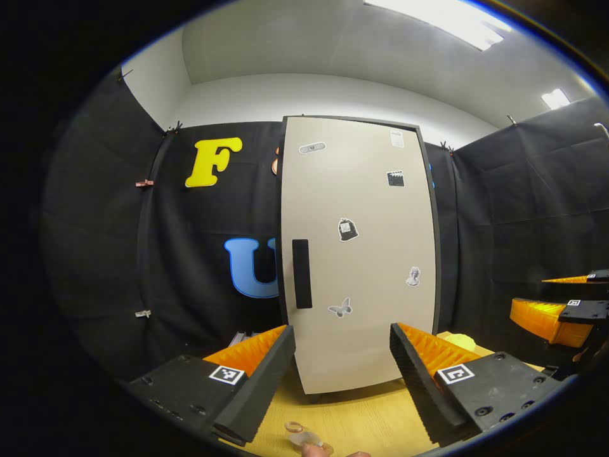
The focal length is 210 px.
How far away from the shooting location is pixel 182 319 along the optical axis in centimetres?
76.6

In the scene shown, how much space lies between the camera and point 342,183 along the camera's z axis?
42.1cm

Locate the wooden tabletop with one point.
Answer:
(349, 419)

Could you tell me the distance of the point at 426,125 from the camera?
1122mm

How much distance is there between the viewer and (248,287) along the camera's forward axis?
81.6 cm

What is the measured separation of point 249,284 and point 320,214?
1.891ft

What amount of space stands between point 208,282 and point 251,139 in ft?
2.65

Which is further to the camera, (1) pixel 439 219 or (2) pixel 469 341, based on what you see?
(1) pixel 439 219

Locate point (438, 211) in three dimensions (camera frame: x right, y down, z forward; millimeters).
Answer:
(776, -118, 993)

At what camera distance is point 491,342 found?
2.129ft

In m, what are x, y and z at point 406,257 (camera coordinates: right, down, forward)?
(0.217, 0.071, 0.392)

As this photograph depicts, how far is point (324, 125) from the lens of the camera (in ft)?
1.50

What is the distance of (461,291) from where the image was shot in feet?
2.95

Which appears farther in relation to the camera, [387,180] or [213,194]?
[213,194]

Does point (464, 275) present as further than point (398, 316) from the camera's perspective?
Yes

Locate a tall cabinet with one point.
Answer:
[358,253]

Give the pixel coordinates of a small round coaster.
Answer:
(295, 428)

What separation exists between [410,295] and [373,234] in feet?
0.58

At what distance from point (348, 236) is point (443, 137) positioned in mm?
1432

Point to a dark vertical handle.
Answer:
(301, 273)

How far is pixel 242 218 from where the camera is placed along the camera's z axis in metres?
0.88
